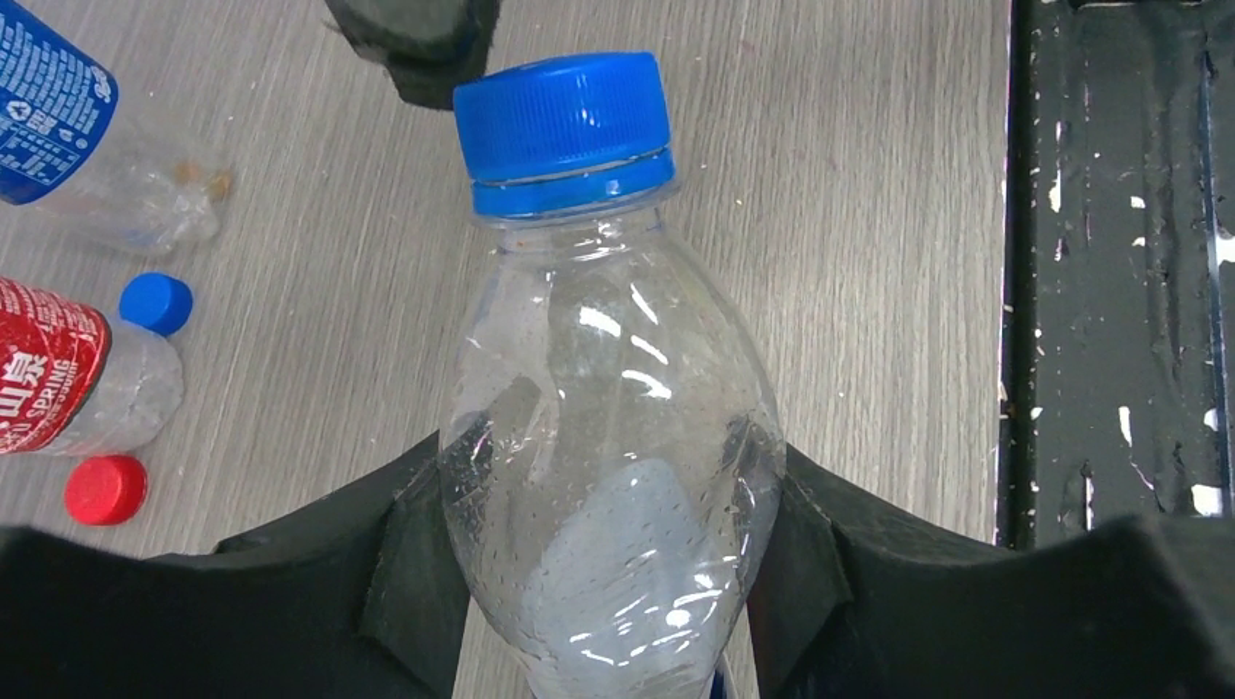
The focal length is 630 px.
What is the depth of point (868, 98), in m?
0.28
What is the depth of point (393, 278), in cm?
29.2
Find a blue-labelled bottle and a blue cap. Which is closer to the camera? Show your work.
Blue-labelled bottle: pixel (101, 166), depth ≈ 25.8 cm
Blue cap: pixel (564, 115), depth ≈ 7.8 cm
Depths: 7.8 < 25.8
Answer: blue cap
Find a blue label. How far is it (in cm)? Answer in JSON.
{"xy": [57, 91], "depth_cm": 23.7}
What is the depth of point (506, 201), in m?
0.08
